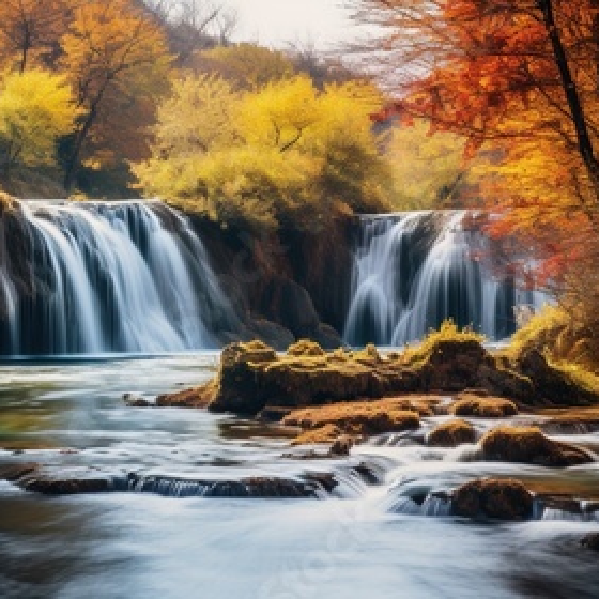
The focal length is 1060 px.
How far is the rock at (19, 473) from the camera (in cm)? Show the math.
Endpoints: (4, 476), (38, 470)
Actual size ~ 33.4 cm
Size in pixels = sqrt((38 - 4)**2 + (476 - 470)**2) = 35 px
Depth = focal length * actual size / size in pixels = 1060 * 33.4 / 35 = 1011.5 cm
